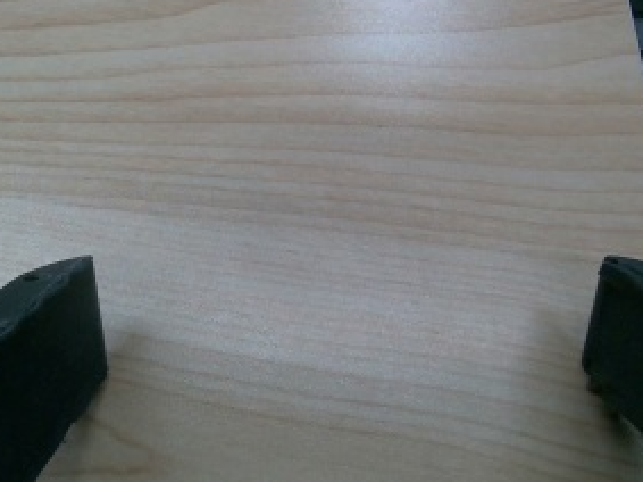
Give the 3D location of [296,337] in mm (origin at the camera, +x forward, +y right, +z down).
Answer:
(100, -5, 20)

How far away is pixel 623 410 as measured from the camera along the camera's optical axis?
79 millimetres

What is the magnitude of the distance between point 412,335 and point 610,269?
1.48 inches

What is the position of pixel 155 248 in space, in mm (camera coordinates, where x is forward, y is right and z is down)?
(107, -37, 2)

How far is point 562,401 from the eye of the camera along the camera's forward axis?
96mm

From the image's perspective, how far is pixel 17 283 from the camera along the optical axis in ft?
0.231

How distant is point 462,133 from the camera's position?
0.124 metres

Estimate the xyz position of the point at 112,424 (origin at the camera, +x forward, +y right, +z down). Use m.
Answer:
(0.091, -0.039, 0.034)

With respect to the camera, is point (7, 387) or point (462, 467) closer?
point (7, 387)

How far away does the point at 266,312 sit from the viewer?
102 mm

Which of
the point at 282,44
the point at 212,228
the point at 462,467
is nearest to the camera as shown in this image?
the point at 462,467

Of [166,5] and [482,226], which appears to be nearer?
[482,226]

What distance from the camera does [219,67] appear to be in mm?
132

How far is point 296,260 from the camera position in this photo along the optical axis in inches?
4.22

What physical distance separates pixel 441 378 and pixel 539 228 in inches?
1.66

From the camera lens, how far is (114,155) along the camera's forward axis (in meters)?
0.118

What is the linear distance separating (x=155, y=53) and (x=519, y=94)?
0.321 feet

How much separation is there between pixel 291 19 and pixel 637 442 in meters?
0.130

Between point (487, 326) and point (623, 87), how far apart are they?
8.0 centimetres

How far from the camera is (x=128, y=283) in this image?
0.104 metres

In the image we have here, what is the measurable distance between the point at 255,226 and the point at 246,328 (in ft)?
0.078

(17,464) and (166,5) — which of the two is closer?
(17,464)

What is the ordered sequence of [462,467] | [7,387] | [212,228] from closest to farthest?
[7,387]
[462,467]
[212,228]
